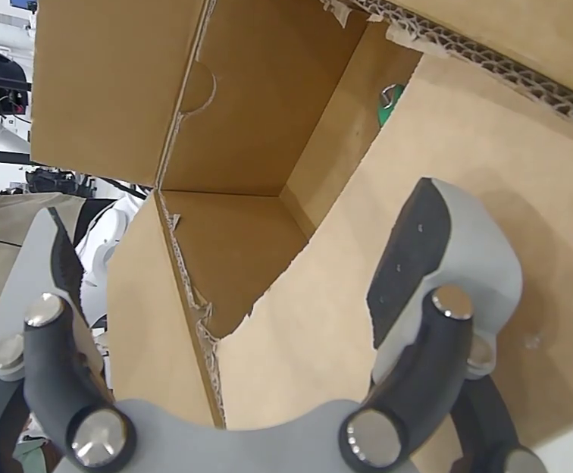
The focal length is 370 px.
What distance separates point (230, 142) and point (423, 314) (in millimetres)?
286

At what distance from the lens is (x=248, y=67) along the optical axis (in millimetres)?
285

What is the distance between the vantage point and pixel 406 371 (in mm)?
74

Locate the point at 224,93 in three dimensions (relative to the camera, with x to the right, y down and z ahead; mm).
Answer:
(-54, -120, 295)

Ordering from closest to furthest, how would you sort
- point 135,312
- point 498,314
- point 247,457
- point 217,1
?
point 247,457 → point 498,314 → point 217,1 → point 135,312

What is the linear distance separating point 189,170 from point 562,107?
30.3 cm

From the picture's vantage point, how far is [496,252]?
0.08 m

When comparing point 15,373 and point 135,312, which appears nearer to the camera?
point 15,373

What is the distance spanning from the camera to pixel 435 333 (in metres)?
0.08

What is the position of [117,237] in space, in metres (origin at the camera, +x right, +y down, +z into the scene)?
(-0.226, 0.004, 0.478)

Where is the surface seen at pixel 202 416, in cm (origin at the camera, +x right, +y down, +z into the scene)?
(-5.2, 10.8, 24.0)

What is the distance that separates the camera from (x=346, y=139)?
13.41 inches

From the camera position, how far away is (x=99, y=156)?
12.48 inches

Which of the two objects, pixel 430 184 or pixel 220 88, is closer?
pixel 430 184

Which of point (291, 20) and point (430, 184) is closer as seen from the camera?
point (430, 184)

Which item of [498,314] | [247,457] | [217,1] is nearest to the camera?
[247,457]

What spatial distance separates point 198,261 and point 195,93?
141 millimetres

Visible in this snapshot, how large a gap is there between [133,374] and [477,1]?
33.4 centimetres

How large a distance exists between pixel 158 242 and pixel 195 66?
156 millimetres

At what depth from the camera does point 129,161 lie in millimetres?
327

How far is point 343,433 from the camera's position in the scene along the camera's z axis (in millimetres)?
63

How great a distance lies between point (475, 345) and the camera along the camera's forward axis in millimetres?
87

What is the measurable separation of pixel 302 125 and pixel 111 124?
17.8 cm
